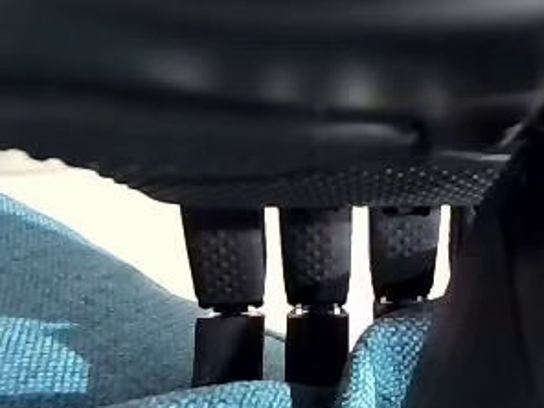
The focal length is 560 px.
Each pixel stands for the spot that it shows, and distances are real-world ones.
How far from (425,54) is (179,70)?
0.086 feet

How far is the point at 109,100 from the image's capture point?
6.8 centimetres

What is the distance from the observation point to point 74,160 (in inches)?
3.25

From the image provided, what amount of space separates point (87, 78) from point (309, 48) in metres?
0.024

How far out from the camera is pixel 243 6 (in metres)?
0.058

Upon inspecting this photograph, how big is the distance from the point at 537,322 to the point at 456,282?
0.059 feet

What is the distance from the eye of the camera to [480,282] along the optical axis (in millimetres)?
75

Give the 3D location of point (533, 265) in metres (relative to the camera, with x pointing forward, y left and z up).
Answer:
(0.066, -0.033, -0.008)

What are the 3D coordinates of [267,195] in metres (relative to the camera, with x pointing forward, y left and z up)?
(0.099, 0.001, 0.001)

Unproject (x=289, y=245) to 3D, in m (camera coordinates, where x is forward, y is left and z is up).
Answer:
(0.120, -0.004, -0.009)

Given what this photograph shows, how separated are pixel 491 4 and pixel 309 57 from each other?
0.75 inches

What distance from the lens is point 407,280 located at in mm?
122

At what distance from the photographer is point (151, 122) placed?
71mm

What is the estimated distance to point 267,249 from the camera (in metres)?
0.123

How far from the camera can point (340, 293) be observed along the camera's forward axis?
13.2 cm

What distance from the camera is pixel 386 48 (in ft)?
0.194

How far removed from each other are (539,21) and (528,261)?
3.0cm
